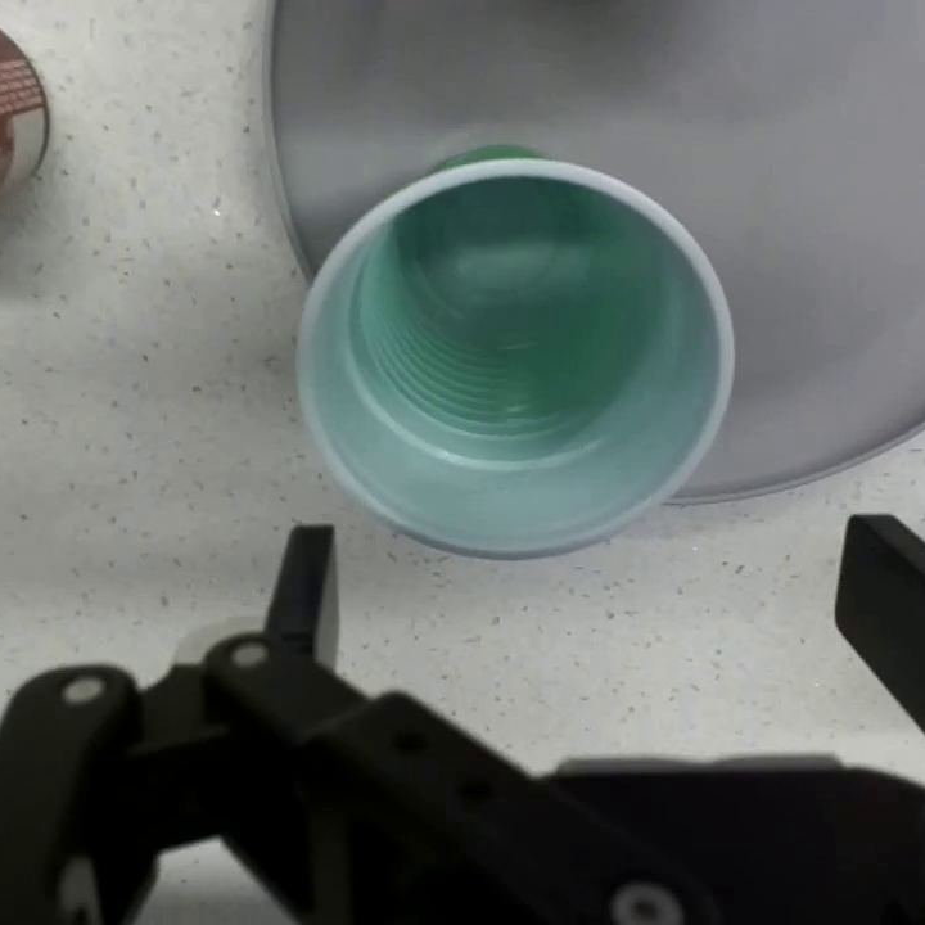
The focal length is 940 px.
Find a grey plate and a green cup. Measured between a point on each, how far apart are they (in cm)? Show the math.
Grey plate: pixel (893, 149), depth ≈ 29.1 cm
Green cup: pixel (515, 355), depth ≈ 30.3 cm
Gap in the image plane ≈ 13.2 cm
Depth gap = 30.3 − 29.1 = 1.2 cm
Distance = √(gap in the image plane² + depth gap²) = √(13.2² + 1.2²) = 13.3 cm
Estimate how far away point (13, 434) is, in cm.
34.3
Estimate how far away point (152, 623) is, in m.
0.380
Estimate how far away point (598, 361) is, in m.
0.268
